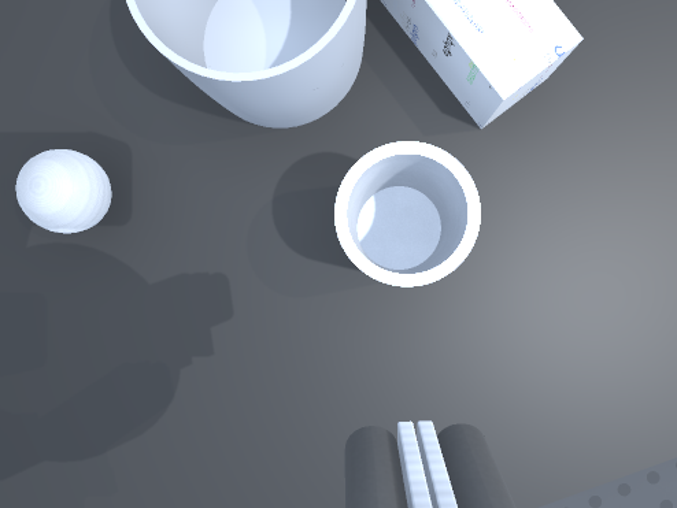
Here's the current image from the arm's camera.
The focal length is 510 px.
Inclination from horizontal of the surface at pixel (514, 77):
1 degree
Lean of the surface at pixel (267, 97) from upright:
1 degree
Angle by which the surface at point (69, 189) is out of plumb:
53 degrees
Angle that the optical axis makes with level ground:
85 degrees
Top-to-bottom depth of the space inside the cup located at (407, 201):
0.073 m
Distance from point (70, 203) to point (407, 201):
0.155 m
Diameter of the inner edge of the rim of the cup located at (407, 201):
0.042 m
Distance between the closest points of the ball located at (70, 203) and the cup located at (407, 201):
0.115 m
